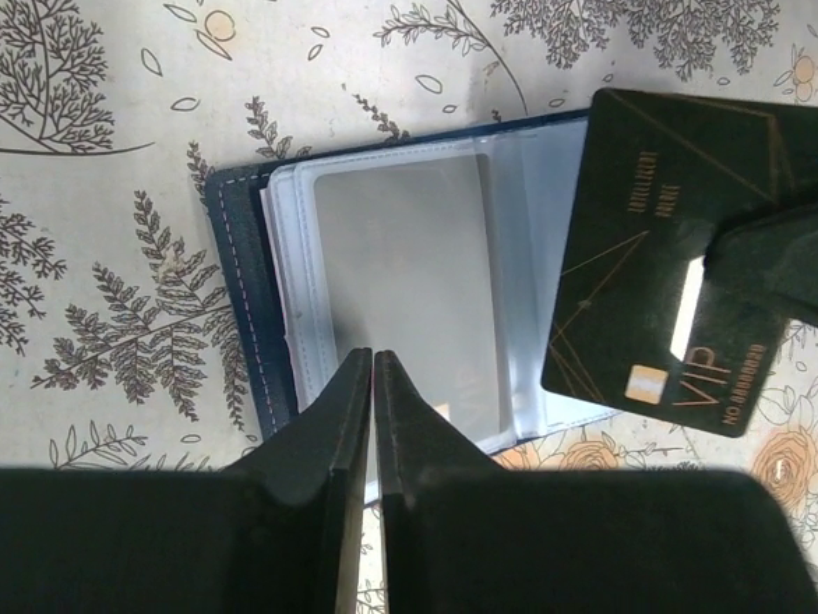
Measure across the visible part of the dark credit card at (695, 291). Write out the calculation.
Real size: about 8.2 cm
Edges: (671, 422), (731, 101)
Size in the image = sqrt((731 - 671)^2 + (422 - 101)^2) = 327 px
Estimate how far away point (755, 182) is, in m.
0.131
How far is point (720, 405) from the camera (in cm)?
15.3
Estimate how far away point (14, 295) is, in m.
0.142
